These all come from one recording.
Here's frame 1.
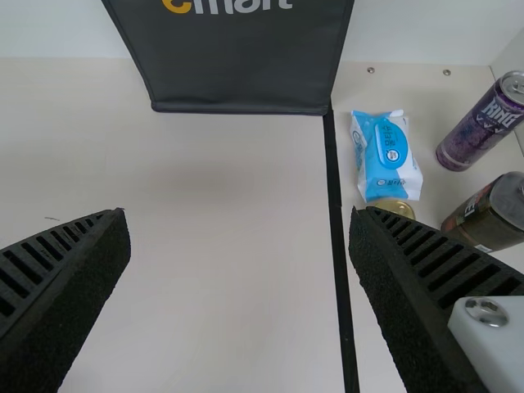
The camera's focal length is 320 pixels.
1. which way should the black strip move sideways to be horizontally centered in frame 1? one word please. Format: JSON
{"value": "left"}
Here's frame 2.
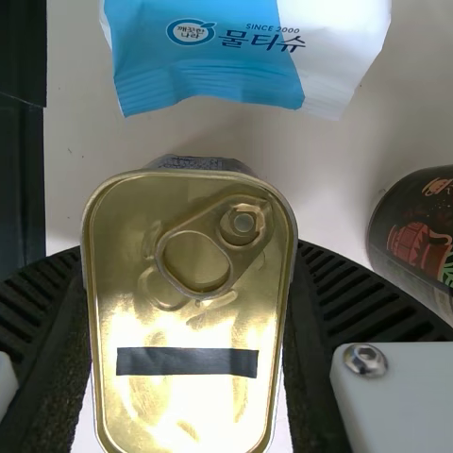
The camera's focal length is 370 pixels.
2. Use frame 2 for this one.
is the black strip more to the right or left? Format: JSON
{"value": "left"}
